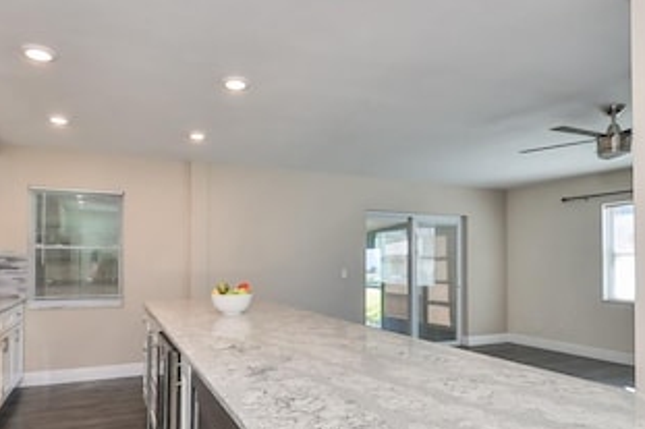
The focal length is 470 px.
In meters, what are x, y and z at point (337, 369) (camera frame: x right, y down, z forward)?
(0.04, 0.51, 1.50)

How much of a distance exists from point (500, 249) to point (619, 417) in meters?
6.69

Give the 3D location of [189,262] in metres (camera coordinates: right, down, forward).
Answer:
(-1.52, 0.56, 5.14)

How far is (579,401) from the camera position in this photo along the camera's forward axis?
1.24m

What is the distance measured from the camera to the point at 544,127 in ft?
13.7

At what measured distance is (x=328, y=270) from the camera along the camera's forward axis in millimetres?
6023

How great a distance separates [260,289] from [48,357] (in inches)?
94.0

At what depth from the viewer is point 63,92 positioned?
120 inches

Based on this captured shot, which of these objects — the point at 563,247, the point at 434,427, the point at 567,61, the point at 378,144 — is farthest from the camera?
the point at 563,247

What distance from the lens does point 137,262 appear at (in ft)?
16.1

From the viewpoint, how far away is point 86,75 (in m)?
2.78

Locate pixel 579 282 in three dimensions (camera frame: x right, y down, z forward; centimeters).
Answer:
(330, 94, 647)

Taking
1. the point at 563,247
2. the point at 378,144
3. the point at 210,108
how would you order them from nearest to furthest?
1. the point at 210,108
2. the point at 378,144
3. the point at 563,247

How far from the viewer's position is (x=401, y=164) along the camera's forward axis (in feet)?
18.5

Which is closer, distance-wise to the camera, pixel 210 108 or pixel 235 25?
pixel 235 25

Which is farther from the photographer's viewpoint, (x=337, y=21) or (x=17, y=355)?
(x=17, y=355)

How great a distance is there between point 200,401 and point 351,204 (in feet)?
15.9

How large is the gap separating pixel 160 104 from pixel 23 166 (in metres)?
2.16

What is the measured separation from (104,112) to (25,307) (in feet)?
7.52

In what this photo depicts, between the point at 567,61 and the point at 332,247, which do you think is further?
the point at 332,247

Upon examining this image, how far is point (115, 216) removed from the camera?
4.93m

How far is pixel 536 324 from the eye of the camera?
702 cm

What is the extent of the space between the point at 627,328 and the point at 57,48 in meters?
6.53
